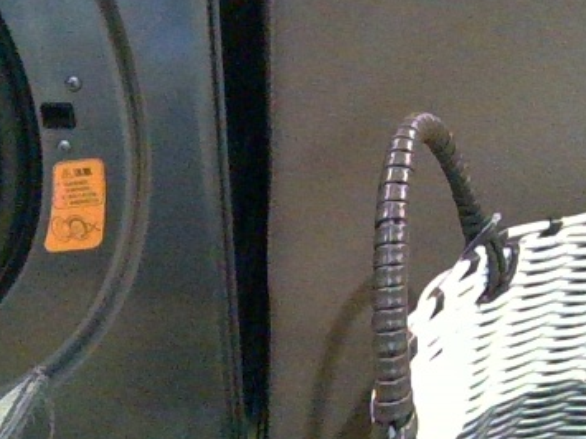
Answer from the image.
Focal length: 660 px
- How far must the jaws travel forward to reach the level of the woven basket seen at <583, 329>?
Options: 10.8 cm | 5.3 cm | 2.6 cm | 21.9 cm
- 21.9 cm
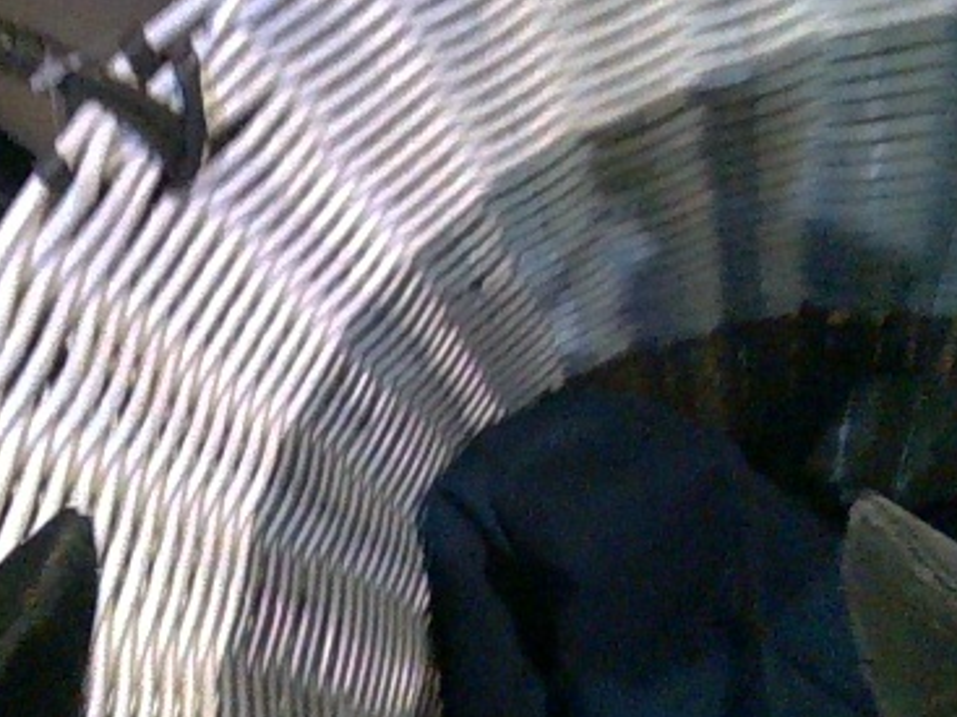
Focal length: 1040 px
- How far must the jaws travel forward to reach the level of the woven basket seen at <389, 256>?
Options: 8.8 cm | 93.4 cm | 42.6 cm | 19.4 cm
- 19.4 cm
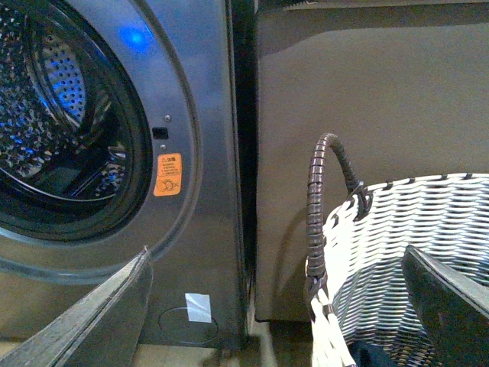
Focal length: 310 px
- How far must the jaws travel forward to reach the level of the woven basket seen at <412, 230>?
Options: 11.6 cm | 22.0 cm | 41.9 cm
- 22.0 cm
